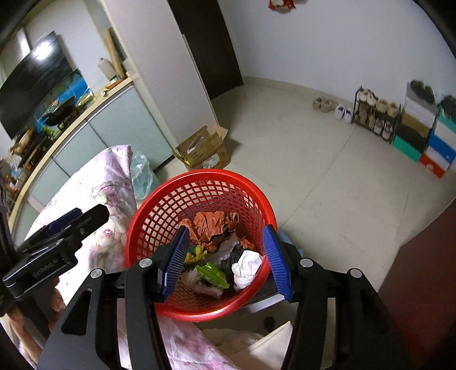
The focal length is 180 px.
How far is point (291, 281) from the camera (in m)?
0.067
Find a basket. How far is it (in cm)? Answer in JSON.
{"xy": [200, 190], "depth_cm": 28.0}
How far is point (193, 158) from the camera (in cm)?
100.3
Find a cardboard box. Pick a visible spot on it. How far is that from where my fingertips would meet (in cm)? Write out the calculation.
Where the fingertips would meet: pixel (227, 235), depth ≈ 12.9 cm
Cardboard box: pixel (203, 150), depth ≈ 102.1 cm
Forward = object depth − fingertip depth = 102.1 − 12.9 = 89.2 cm
Right of the fingertips ≈ -13.7 cm
Down from the fingertips ≈ -25.0 cm
Straight-line distance = √(forward² + right² + down²) = √(89.2² + (-13.7)² + (-25.0)²) = 93.6 cm
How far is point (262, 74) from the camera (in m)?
1.808
